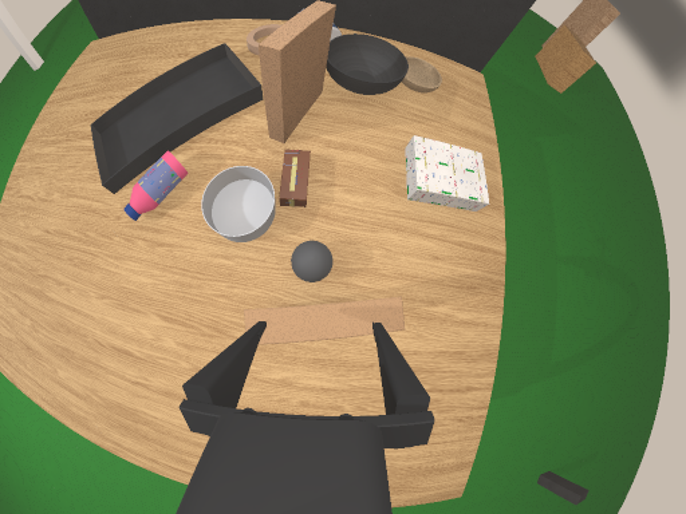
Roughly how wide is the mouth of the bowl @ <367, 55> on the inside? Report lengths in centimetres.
15.2 centimetres
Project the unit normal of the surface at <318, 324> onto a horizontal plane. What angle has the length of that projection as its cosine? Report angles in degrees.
90 deg
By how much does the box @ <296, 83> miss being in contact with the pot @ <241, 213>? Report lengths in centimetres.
8.1 centimetres
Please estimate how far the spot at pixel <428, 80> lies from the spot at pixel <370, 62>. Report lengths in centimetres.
13.7 centimetres
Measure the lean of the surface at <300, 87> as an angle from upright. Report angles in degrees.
0 deg
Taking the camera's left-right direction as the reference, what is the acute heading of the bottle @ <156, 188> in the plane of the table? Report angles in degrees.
50 deg
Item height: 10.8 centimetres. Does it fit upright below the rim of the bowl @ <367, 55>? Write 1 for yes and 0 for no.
0
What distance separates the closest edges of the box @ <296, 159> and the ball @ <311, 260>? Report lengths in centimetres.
6.0 centimetres
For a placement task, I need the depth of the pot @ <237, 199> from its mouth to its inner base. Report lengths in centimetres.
3.7 centimetres
